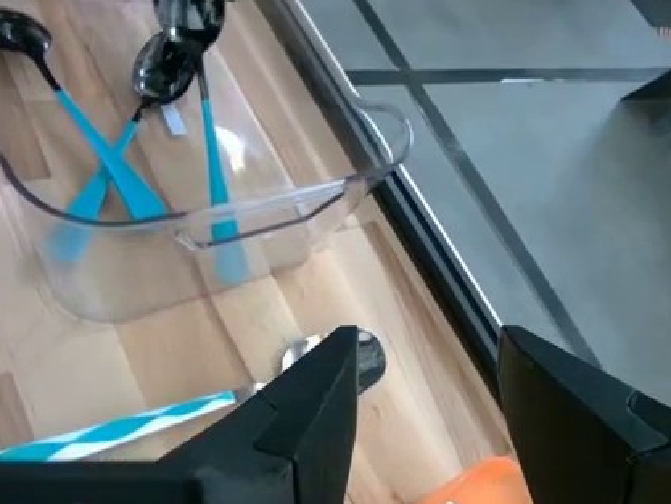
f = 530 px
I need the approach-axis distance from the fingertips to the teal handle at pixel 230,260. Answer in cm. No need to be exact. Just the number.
18

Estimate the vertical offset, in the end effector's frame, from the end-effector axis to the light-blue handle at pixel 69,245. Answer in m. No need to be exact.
down 0.03

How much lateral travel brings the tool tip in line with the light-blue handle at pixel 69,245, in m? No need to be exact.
left 0.17

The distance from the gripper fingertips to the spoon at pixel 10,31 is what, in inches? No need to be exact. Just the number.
13

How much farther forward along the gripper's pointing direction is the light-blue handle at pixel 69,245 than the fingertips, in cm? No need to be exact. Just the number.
15

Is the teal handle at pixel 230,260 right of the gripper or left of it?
left

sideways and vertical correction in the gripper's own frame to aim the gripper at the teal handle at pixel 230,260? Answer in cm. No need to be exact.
left 10; down 5

